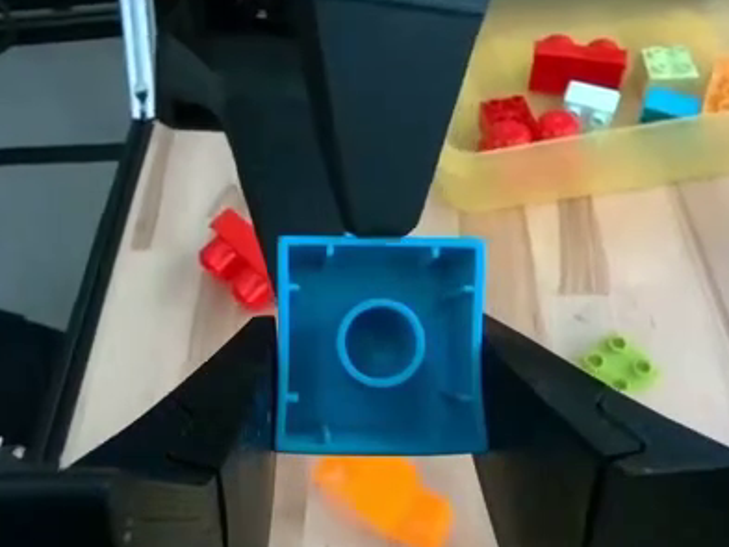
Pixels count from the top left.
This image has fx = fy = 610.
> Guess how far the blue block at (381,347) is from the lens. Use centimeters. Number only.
9.3
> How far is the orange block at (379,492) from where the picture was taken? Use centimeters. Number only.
26.3
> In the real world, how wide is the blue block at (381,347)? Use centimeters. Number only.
3.1
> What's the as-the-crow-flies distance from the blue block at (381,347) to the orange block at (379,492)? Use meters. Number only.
0.194
